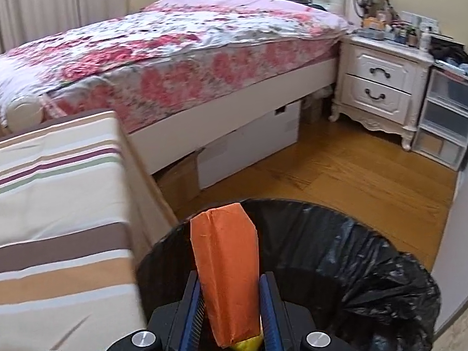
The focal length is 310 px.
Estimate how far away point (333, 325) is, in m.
0.299
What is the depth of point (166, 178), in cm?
106.1
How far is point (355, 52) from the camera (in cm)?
143.7
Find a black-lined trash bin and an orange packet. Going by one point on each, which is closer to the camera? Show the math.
Black-lined trash bin: pixel (371, 294), depth ≈ 26.7 cm
Orange packet: pixel (225, 242), depth ≈ 11.5 cm
Depths: 11.5 < 26.7
Closer to the camera: orange packet
